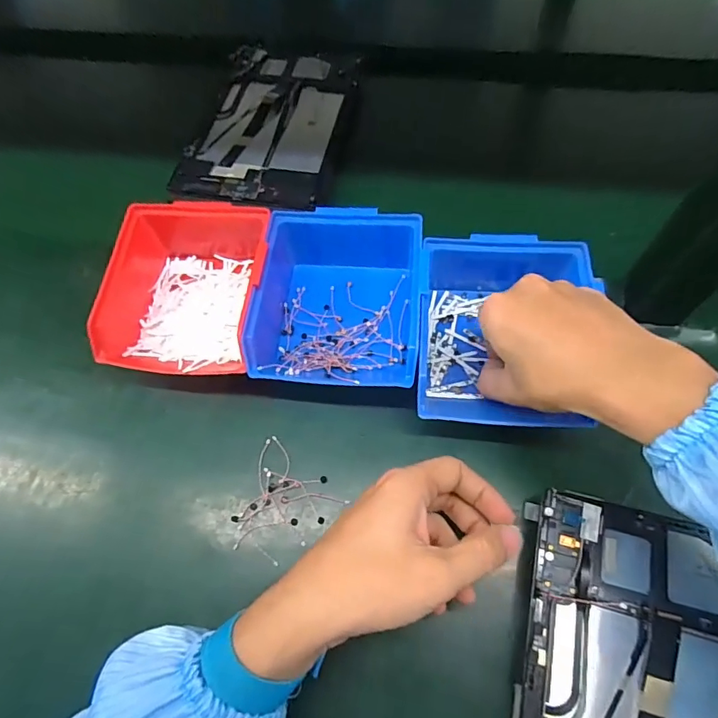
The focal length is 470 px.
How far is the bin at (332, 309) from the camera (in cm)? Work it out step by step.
Opposite edges: (246, 312), (419, 311)
True size ≈ 13.6 cm
Apparent size = sqrt((419 - 246)^2 + (312 - 311)^2) = 173 px
Distance from the camera = focal length * true size / apparent size = 470 * 13.6 / 173 = 36.9 cm
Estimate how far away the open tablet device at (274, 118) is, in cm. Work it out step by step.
Opposite edges: (170, 194), (358, 60)
True size ≈ 24.5 cm
Apparent size = sqrt((358 - 170)^2 + (194 - 60)^2) = 231 px
Distance from the camera = focal length * true size / apparent size = 470 * 24.5 / 231 = 49.8 cm
